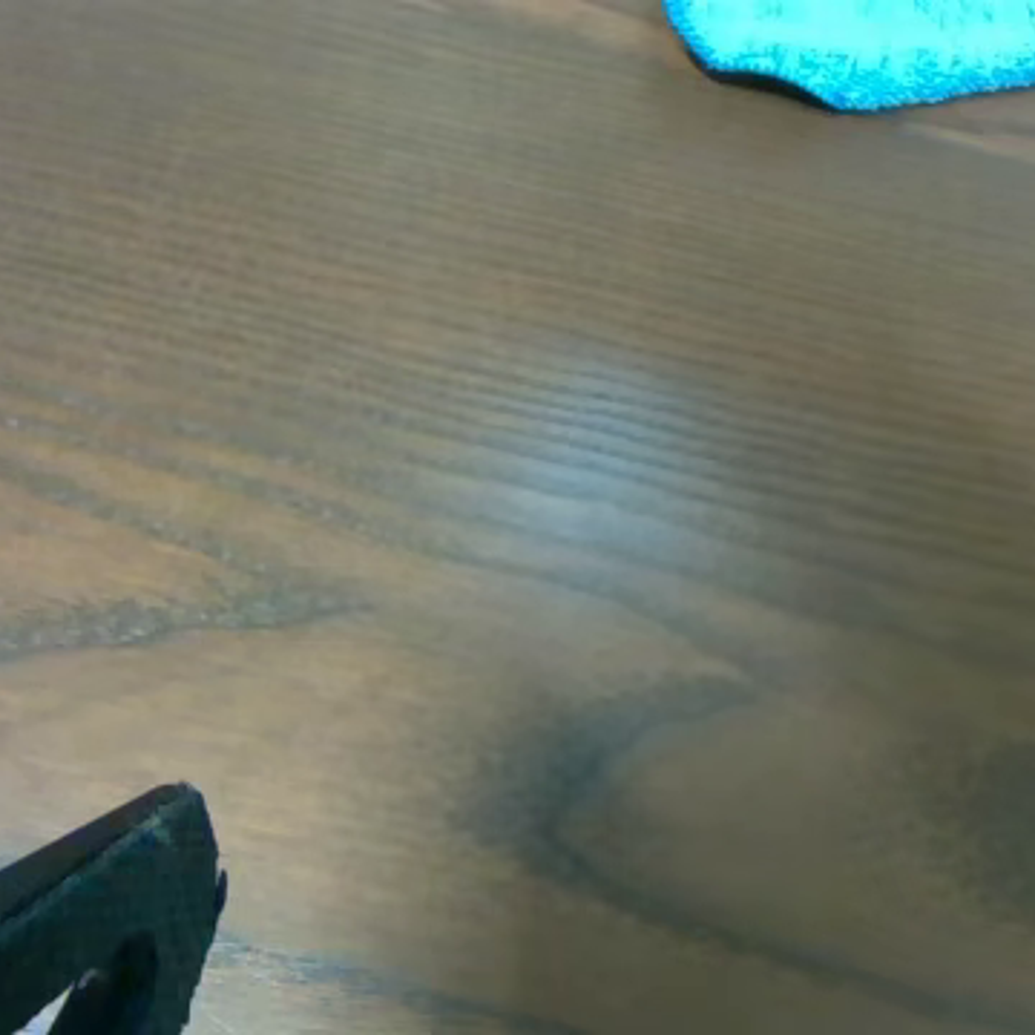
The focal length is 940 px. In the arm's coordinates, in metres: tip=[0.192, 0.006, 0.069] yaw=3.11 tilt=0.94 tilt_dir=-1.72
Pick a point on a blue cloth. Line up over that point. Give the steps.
Blue cloth: pixel (875, 56)
Going straight down, the gripper lands at: (578, 927)
Offset right in the image ~ 0.073 m
Offset up in the image ~ 0.230 m
Image right, in the arm's axes = (cos(yaw), sin(yaw)) = (cos(3.11), sin(3.11)) = (-1.000, 0.032)
Image up, in the arm's axes = (-sin(yaw), cos(yaw)) = (-0.032, -1.000)
Move = offset right * image right + offset up * image up = 0.073 * (-1.000, 0.032) + 0.230 * (-0.032, -1.000) = (-0.080, -0.228) m
New position = tip + move = (0.192, 0.006) + (-0.080, -0.228) = (0.112, -0.222) m
Distance to move = sqrt((-0.080)**2 + (-0.228)**2) = 0.242 m
Lined up to begin with (within 0.02 m)? 0.242 >= 0.02, so no
